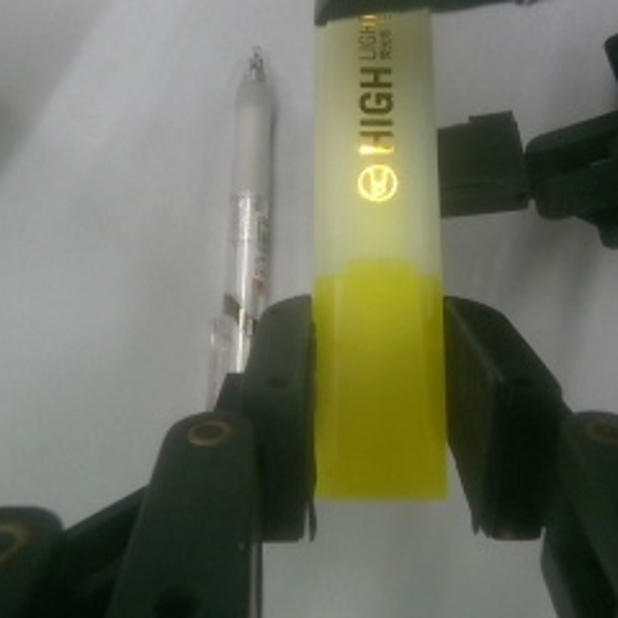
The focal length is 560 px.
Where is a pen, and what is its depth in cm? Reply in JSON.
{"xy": [248, 220], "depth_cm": 16.2}
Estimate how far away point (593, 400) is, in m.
0.174
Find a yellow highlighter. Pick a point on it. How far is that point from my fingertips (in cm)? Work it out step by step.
Where the fingertips would meet: at (372, 346), depth ≈ 11.4 cm
Yellow highlighter: at (379, 387), depth ≈ 8.2 cm
Ahead = object depth - fingertip depth = 8.2 - 11.4 = -3.2 cm
Right of the fingertips ≈ -0.2 cm
Down from the fingertips ≈ 0.4 cm
Straight-line distance = sqrt(ahead^2 + right^2 + down^2) = sqrt((-3.2)^2 + (-0.2)^2 + 0.4^2) = 3.2 cm
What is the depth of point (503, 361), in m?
0.076
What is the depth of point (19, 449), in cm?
14.5
